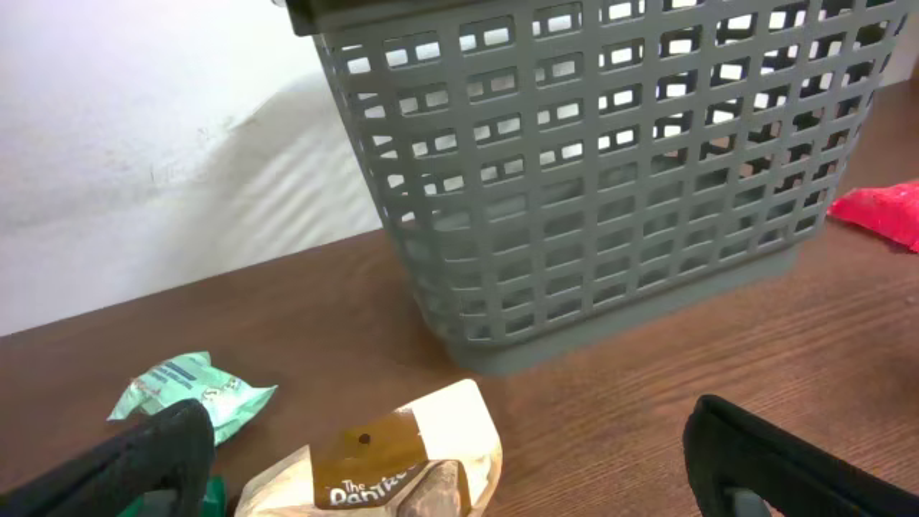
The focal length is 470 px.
Prompt: So if I just push forward from here, do I pass within 40 millimeters of the large dark grey plastic basket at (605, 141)? True or false?
Response: False

Prompt: So is the green packet at (183, 378) left of the fingers, or right of them?
Response: left

Prompt: If I'm looking through this camera, how far away is the large dark grey plastic basket, in mm? Leave out the unit.
Response: 271

